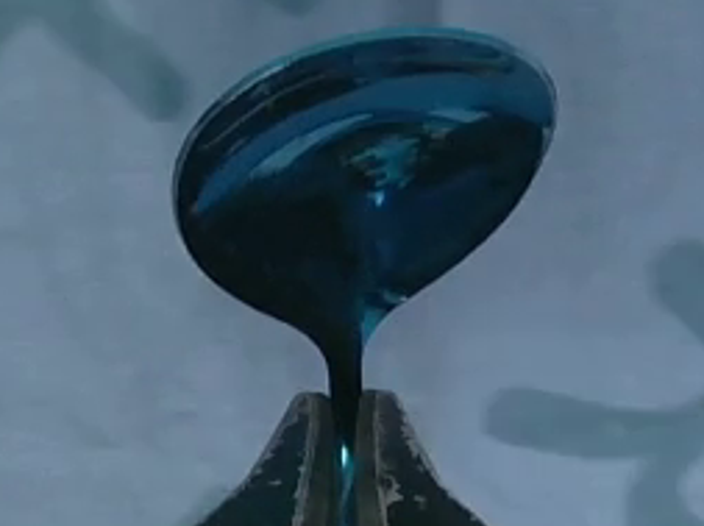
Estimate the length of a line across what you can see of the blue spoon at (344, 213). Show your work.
Physical size ≈ 3.5 cm
Edge pixels: (199, 124), (443, 273)
Size in pixels = √((443 - 199)² + (273 - 124)²) = 286 px
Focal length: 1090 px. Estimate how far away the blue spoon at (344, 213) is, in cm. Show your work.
Distance = focal length · physical size / size in pixels = 1090 · 3.5 / 286 = 13.3 cm
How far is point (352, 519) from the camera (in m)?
0.105
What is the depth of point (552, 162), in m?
0.155
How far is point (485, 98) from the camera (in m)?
0.125
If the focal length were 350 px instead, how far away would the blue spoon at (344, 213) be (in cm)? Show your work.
Distance = focal length · physical size / size in pixels = 350 · 3.5 / 286 = 4.3 cm
